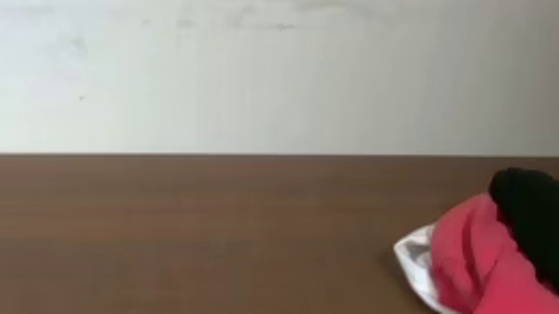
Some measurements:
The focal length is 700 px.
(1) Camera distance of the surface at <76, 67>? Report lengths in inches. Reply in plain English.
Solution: In this image, the depth of the surface at <76, 67> is roughly 23.1 in.
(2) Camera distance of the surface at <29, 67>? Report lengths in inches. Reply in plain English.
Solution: In this image, the depth of the surface at <29, 67> is roughly 22.9 in.
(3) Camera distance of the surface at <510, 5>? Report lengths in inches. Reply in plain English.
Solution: In this image, the depth of the surface at <510, 5> is roughly 24.2 in.
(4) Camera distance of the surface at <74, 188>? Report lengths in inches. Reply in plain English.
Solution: In this image, the depth of the surface at <74, 188> is roughly 21.8 in.
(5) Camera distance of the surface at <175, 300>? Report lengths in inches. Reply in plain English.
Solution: In this image, the depth of the surface at <175, 300> is roughly 16.6 in.
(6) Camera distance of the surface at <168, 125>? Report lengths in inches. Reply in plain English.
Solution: In this image, the depth of the surface at <168, 125> is roughly 24.3 in.
